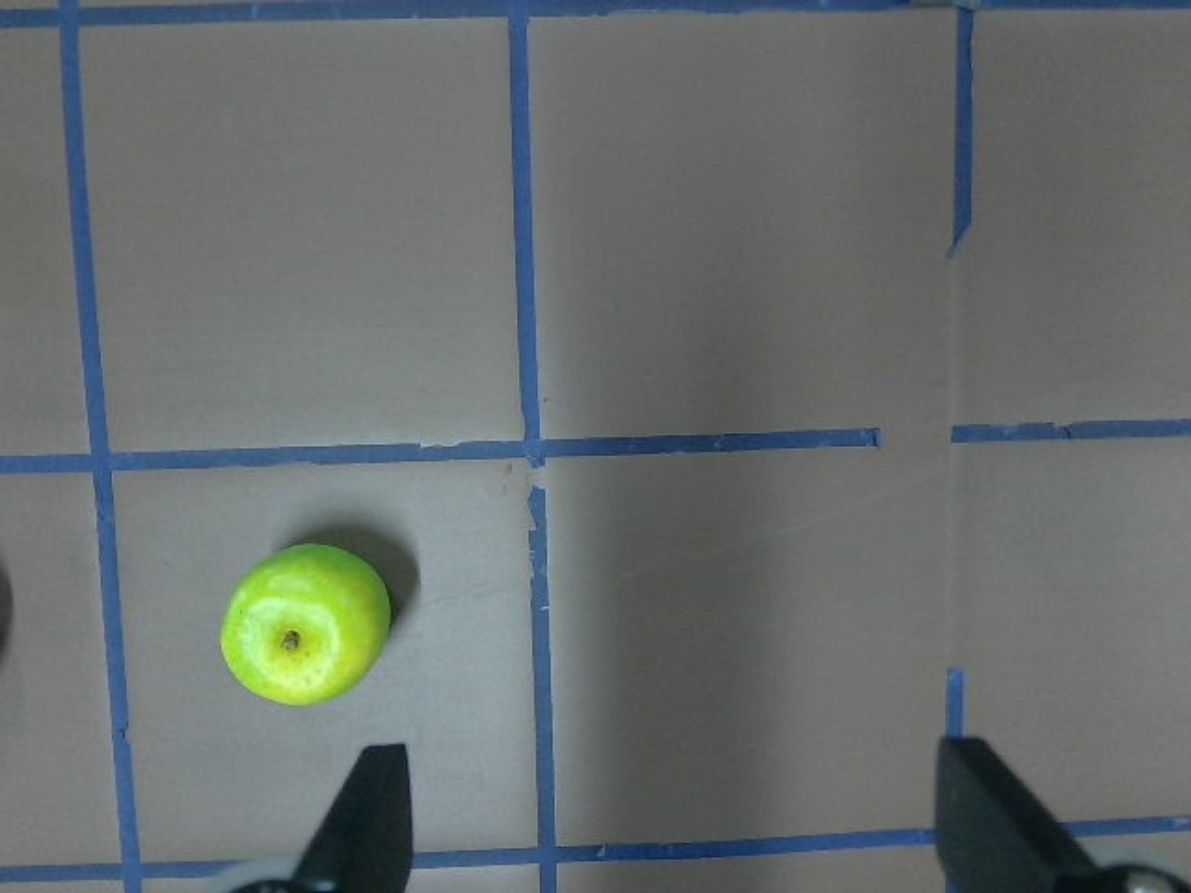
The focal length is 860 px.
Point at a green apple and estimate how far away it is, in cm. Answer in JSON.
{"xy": [307, 614], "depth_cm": 42.3}
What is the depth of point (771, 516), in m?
0.490
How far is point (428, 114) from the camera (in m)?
0.463
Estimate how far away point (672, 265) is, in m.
0.475
